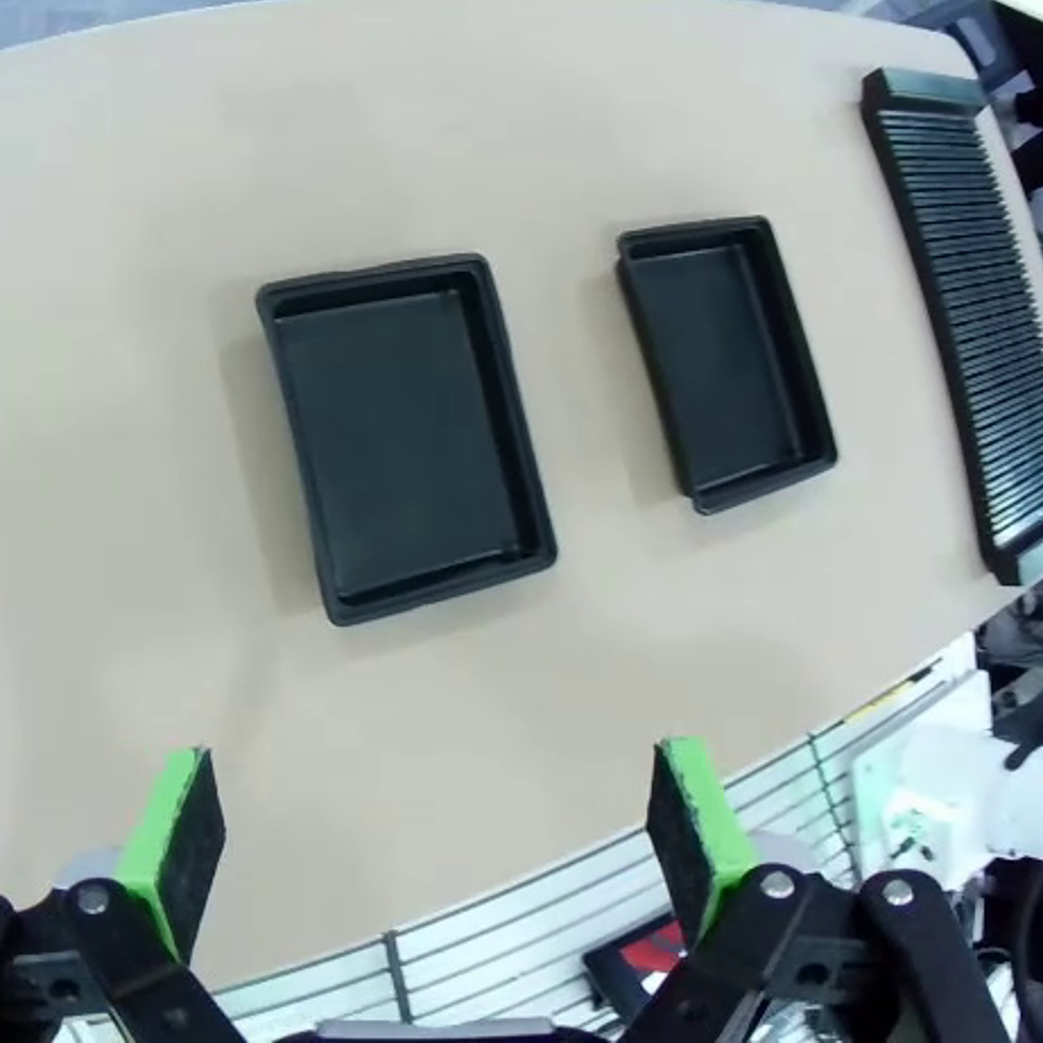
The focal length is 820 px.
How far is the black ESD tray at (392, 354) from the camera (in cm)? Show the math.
Real size ≈ 18.8 cm
Opposite edges: (368, 271), (445, 597)
Size in pixels = √((445 - 368)² + (597 - 271)²) = 335 px
Depth = focal length × real size / size in pixels = 820 × 18.8 / 335 = 46.0 cm
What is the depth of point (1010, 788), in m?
0.628
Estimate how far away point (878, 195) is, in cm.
61.3
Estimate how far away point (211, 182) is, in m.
0.446
